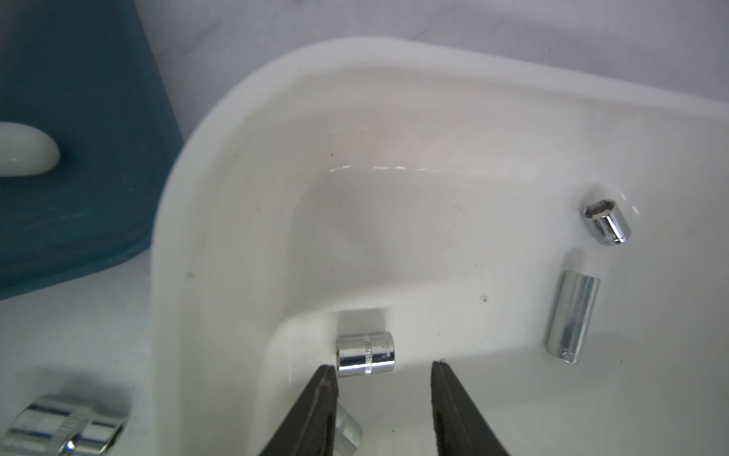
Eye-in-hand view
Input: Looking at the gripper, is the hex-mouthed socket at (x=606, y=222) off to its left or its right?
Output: right
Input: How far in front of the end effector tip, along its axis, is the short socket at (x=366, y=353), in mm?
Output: 20 mm
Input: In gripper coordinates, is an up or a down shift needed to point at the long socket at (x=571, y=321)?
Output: down
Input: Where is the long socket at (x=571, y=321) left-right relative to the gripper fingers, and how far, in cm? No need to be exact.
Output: 11 cm right
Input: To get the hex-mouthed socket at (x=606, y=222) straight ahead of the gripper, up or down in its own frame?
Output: up
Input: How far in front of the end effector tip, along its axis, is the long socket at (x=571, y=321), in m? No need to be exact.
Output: 0.04 m
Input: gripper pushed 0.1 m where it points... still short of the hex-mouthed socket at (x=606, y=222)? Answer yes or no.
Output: no
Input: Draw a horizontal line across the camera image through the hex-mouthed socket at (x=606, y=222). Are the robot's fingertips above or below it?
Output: below
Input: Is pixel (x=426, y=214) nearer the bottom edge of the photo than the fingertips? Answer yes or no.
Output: no
